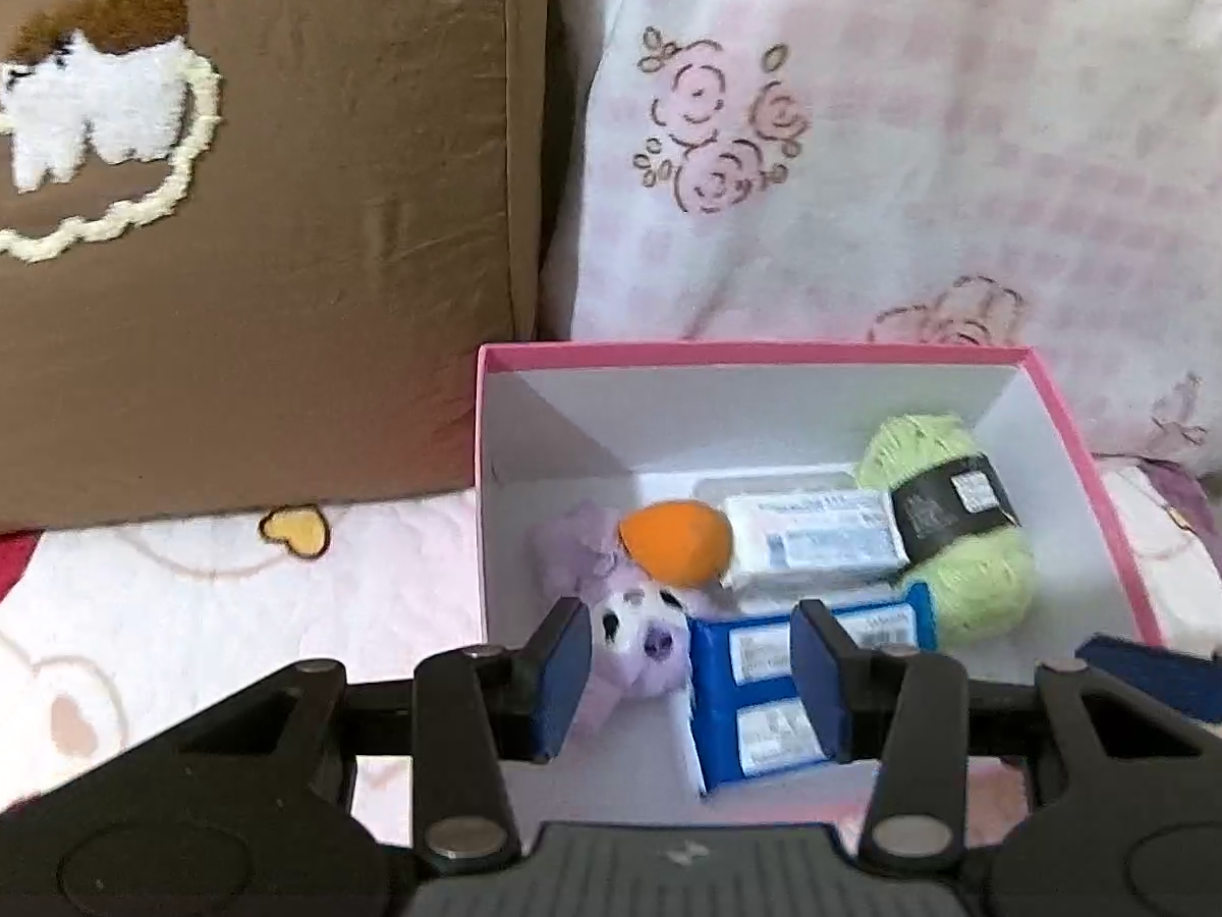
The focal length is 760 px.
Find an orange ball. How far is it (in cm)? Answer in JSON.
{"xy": [678, 539], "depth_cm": 32.8}
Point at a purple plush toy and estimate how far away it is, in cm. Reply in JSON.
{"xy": [639, 622], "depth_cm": 32.2}
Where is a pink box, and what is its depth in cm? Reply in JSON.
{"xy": [611, 424], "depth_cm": 36.5}
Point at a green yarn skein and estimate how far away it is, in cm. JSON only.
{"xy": [984, 581], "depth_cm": 33.2}
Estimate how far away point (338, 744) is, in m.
0.08
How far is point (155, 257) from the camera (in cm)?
23.8
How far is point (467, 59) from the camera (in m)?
0.24
